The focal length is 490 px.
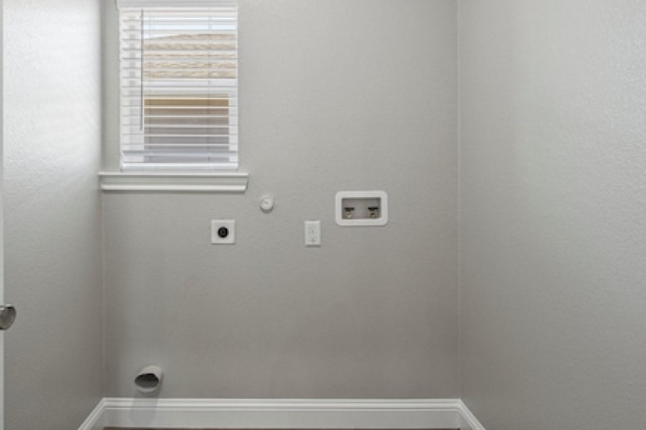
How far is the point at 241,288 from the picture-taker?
232 centimetres

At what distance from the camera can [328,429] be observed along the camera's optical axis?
2377mm

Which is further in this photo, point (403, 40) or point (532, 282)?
point (403, 40)

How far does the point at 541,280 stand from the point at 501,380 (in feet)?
1.76

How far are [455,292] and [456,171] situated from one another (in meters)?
0.57

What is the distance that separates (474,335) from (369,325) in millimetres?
460

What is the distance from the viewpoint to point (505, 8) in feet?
6.12

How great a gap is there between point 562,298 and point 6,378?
1712 mm

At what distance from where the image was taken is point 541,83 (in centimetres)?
165

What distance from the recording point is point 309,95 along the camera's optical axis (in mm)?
2263

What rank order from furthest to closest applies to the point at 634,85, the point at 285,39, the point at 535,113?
the point at 285,39
the point at 535,113
the point at 634,85

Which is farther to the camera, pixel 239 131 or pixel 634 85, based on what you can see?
pixel 239 131

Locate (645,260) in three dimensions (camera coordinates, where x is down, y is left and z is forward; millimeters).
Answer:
(101, -748, 1236)

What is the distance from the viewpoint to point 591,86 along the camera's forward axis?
1.39 metres

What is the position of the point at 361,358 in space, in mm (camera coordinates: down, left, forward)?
(668, -173, 2393)

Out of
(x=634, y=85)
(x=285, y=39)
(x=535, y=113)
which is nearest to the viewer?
(x=634, y=85)

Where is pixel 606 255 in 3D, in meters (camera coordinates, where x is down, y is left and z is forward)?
(0.10, -0.73, 1.36)

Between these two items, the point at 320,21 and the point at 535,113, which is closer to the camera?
the point at 535,113

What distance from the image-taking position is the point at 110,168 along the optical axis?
87.5 inches

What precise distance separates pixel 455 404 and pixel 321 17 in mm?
1926

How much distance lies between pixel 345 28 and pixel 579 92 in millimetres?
1143

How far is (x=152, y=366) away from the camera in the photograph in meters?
2.29

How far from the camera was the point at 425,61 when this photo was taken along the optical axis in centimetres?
231
